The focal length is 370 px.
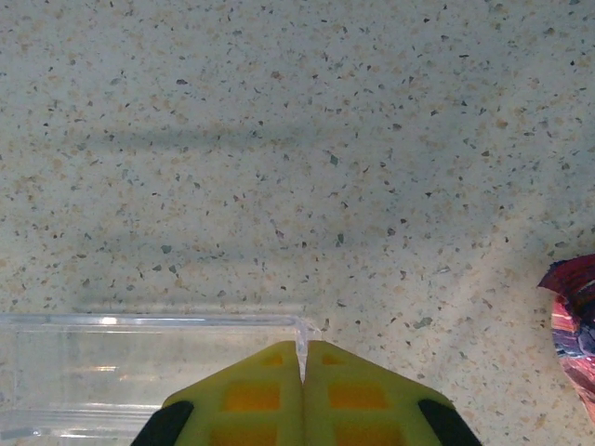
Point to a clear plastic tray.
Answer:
[139,362]

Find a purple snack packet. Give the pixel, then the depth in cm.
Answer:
[576,316], 11.6 cm

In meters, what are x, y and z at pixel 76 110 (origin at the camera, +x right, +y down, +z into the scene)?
(-0.095, -0.050, 0.154)

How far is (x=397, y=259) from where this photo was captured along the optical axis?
14.5cm

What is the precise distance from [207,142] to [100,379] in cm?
10.9

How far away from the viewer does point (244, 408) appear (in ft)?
0.233

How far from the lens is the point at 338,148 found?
0.481ft

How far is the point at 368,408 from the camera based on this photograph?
69 millimetres

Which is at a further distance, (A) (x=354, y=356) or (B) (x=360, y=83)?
(B) (x=360, y=83)

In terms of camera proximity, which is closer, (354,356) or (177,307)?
(354,356)

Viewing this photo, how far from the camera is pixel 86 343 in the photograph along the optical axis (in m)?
0.152

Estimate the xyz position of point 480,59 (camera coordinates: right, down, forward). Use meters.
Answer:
(0.072, -0.067, 0.143)

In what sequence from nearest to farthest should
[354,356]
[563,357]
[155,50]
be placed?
[354,356] → [563,357] → [155,50]

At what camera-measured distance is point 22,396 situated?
0.153m

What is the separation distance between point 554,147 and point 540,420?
0.352 ft

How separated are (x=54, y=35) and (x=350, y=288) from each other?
165 mm

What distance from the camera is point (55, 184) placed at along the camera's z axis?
154mm

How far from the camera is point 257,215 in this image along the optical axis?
0.149 meters

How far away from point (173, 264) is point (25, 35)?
4.65 inches
